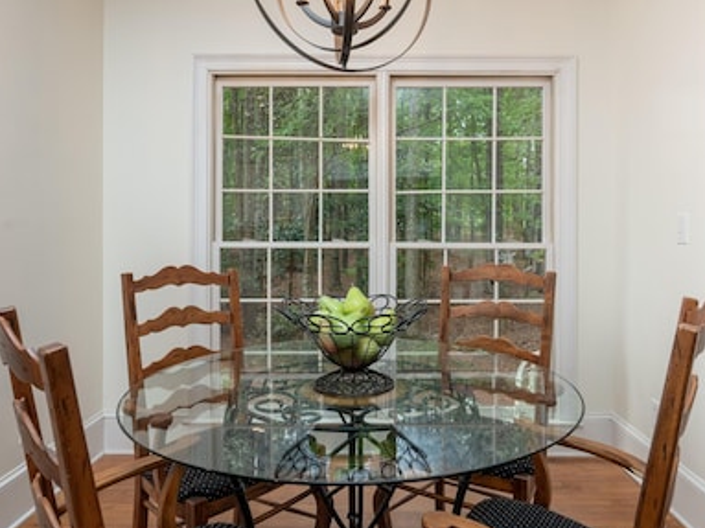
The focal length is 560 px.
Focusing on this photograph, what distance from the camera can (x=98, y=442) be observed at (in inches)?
126

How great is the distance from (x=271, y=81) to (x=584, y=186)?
74.3 inches

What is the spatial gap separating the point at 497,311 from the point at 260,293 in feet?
5.19

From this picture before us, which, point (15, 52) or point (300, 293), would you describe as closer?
point (15, 52)

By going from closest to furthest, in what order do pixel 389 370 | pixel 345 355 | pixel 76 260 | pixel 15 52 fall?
pixel 345 355
pixel 389 370
pixel 15 52
pixel 76 260

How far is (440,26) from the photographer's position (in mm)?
3072

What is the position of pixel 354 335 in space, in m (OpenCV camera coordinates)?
(0.01, 0.20, 1.59)

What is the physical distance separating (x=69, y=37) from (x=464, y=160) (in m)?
2.20

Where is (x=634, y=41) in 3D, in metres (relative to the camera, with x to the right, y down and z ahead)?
(1.46, -1.16, 2.81)

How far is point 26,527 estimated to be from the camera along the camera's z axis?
2.52 metres

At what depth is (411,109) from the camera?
3238mm

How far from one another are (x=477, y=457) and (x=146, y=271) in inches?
96.1

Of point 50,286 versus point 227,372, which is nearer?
point 227,372

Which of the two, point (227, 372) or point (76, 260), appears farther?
point (76, 260)

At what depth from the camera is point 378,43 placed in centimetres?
309

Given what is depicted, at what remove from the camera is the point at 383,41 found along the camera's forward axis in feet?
10.1

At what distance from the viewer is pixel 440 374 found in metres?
1.92

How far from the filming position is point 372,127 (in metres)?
3.23

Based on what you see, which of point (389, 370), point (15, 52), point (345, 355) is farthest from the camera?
point (15, 52)

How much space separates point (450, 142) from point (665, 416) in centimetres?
244

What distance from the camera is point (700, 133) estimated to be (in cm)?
226

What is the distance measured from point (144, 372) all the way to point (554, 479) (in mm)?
2065

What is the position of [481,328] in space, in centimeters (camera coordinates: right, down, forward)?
(76, 37, 333)
